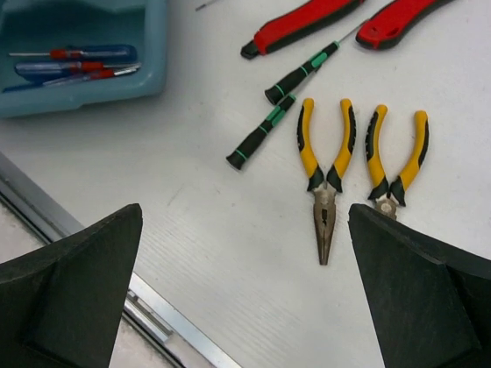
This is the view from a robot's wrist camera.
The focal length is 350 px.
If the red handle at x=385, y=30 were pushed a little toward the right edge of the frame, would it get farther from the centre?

yes

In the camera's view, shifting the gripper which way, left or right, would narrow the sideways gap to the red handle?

right

